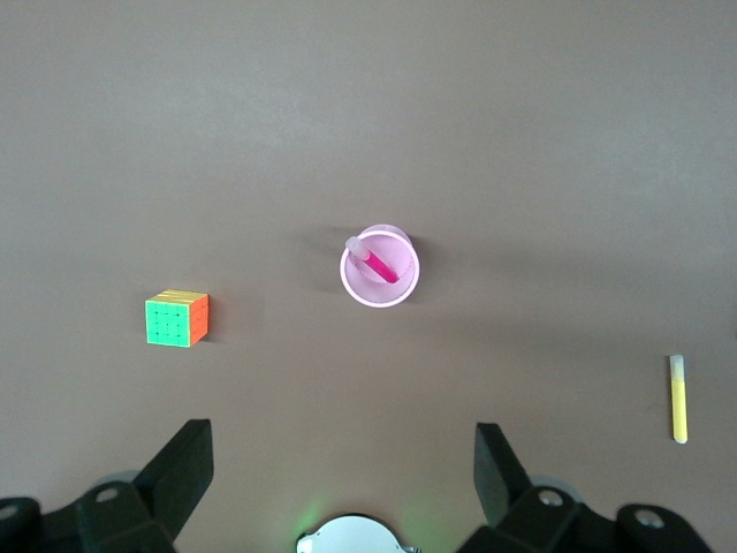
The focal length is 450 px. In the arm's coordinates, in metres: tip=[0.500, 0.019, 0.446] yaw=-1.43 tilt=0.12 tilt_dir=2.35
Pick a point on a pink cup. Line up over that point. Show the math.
Pink cup: pixel (397, 298)
Where the gripper would land: (394, 277)
Gap right in the picture ≈ 0.007 m
Gap up in the picture ≈ -0.015 m
Picture right, in the arm's axes = (cos(yaw), sin(yaw)) = (cos(-1.43), sin(-1.43)) = (0.140, -0.990)
Picture up, in the arm's axes = (-sin(yaw), cos(yaw)) = (0.990, 0.140)
Move = gap right * picture right + gap up * picture up = 0.007 * (0.140, -0.990) + (-0.015) * (0.990, 0.140) = (-0.014, -0.009) m
Target = tip + move = (0.500, 0.019) + (-0.014, -0.009) = (0.486, 0.010) m
Distance to move = sqrt((-0.014)^2 + (-0.009)^2) = 0.017 m
Lined up before the move (within 0.02 m)? 0.017 < 0.02, so yes
